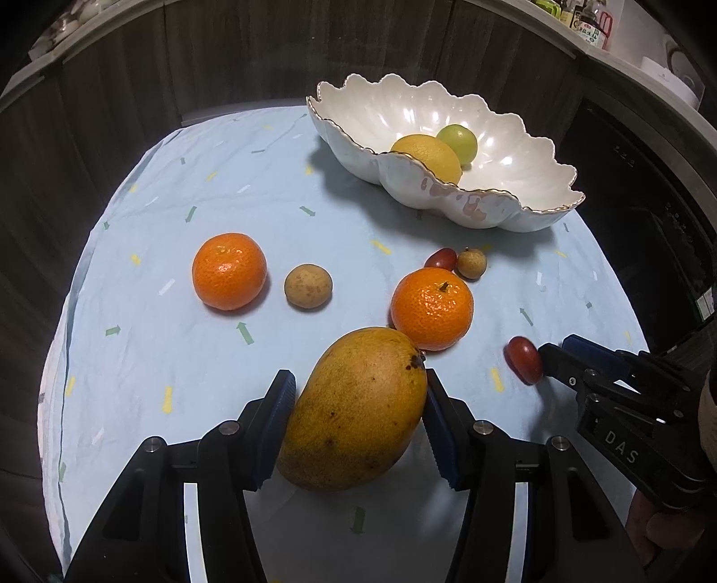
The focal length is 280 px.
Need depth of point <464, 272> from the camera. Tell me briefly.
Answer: About 181 millimetres.
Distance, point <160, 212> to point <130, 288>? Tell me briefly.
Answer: Estimated: 79 millimetres.
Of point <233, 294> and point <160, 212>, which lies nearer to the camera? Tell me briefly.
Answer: The closer one is point <233, 294>.
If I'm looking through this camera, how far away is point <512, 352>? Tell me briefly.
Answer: Somewhere near 148 millimetres.
